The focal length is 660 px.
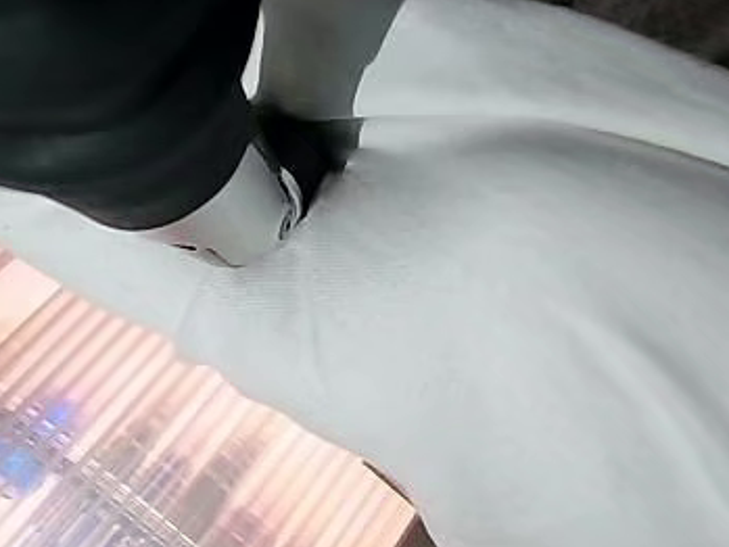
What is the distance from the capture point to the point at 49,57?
0.063m

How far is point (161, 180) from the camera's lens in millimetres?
84

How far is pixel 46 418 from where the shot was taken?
3.544 feet

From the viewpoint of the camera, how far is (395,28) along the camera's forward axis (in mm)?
106

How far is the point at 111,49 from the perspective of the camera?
66mm

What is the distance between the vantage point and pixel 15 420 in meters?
1.053

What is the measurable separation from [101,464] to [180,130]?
1.165 meters

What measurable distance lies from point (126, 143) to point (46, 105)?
0.036 ft

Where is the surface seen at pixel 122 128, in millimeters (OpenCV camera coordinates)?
(-29, -17, 75)

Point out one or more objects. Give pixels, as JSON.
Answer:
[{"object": "cloth", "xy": [663, 397]}]

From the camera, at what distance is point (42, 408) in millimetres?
1080

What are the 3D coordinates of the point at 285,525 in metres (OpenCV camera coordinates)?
(-0.150, 0.470, 1.234)

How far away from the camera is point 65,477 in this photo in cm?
107.2
